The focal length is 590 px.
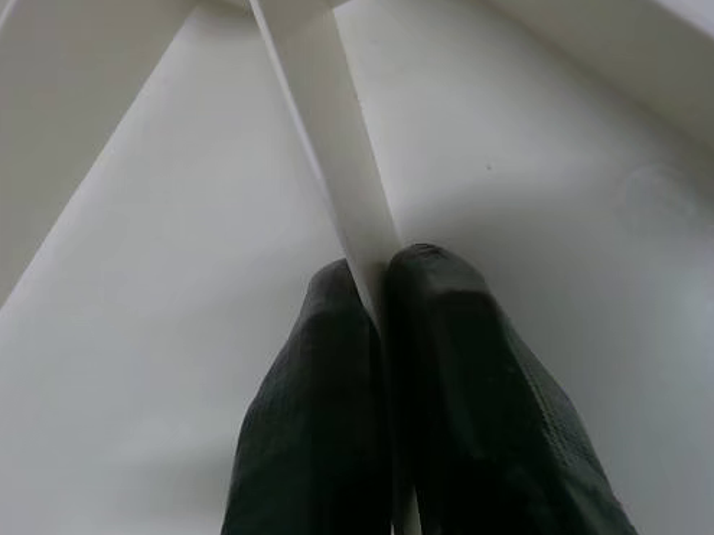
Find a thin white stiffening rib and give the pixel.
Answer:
(320,118)

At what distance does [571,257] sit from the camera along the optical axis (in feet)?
0.332

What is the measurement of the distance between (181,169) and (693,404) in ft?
0.355

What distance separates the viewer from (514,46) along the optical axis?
10.6 cm

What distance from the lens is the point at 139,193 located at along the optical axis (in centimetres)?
13.5

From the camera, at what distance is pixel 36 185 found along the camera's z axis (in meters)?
0.135

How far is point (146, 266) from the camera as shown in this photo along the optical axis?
0.438 ft

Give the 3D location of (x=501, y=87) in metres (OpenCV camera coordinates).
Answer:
(0.026, -0.033, 0.107)

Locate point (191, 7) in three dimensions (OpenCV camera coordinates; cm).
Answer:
(-3.8, -5.9, 13.0)

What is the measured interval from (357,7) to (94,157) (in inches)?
2.83

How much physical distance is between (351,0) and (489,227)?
0.179 feet

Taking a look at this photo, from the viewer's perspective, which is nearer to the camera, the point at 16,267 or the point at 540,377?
the point at 540,377

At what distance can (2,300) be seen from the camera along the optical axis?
14.9cm

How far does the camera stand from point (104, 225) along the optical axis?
0.454ft

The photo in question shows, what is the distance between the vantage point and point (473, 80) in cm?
10.9

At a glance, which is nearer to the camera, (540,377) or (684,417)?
(540,377)

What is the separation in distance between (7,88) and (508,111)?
0.333 ft

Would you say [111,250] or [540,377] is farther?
[111,250]
